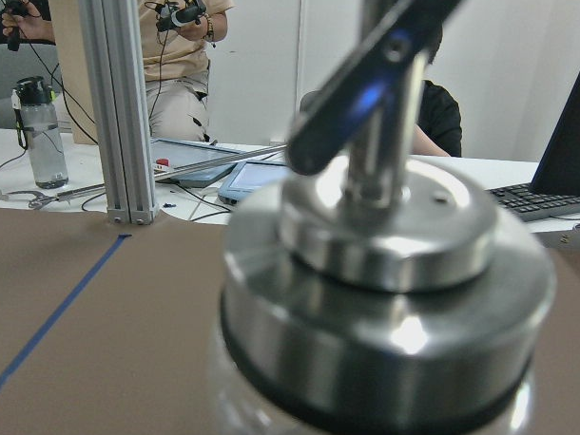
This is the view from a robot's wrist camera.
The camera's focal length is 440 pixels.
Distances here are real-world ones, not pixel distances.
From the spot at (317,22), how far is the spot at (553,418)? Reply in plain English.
Measured point to point, the spot at (317,22) and the spot at (553,418) are 223cm apart.
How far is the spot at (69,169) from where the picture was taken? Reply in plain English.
The estimated depth of the spot at (69,169) from the camera is 109cm.
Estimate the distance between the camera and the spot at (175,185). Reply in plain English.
The z-distance from the camera to the spot at (175,185) is 102cm.
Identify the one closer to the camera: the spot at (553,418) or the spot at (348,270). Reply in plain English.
Of the spot at (553,418) and the spot at (348,270), the one in front from the camera's view is the spot at (348,270).
